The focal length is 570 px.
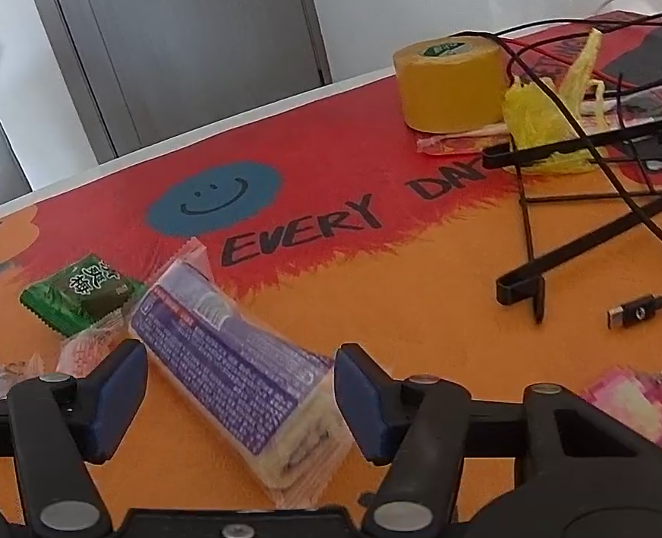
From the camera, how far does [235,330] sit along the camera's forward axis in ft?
0.673

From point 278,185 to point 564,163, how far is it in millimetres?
178

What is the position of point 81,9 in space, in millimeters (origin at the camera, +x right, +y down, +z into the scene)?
(-743, -789, 1474)

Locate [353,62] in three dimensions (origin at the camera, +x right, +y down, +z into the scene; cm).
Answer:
(7.8, -60.8, 161.3)

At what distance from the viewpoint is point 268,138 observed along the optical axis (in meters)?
0.423

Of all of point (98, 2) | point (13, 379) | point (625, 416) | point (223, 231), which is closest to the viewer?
point (625, 416)

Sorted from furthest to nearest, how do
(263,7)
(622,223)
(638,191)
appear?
(263,7), (638,191), (622,223)

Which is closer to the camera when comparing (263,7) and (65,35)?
(65,35)

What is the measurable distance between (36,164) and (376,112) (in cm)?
162.4

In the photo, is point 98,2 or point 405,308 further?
point 98,2

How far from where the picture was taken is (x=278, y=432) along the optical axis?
178 mm

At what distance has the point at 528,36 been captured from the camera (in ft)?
1.625

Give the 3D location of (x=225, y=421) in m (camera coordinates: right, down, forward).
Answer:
(-0.035, 0.053, 0.189)

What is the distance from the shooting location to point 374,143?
0.380m

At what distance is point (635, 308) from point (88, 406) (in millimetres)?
203

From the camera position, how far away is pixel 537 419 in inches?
3.39

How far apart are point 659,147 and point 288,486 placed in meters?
0.282

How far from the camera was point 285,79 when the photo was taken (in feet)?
6.066

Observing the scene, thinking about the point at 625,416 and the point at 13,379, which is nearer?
the point at 625,416

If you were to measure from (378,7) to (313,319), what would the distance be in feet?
4.053

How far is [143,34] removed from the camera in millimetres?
1592

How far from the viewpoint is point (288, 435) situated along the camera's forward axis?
178mm

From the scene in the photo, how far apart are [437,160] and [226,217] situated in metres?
0.135
